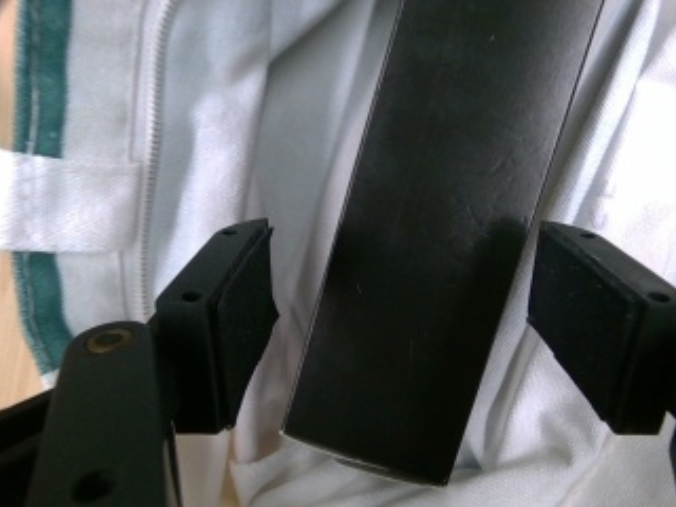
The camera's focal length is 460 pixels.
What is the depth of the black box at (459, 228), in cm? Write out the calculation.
Physical span: about 4.7 cm
Endpoints: (347, 195), (523, 247)
Apparent span = sqrt((523 - 347)^2 + (247 - 195)^2) = 184 px
Depth = focal length * physical span / apparent span = 460 * 4.7 / 184 = 11.8 cm
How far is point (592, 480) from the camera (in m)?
0.14
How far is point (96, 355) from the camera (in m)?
0.07
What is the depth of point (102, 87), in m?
0.11
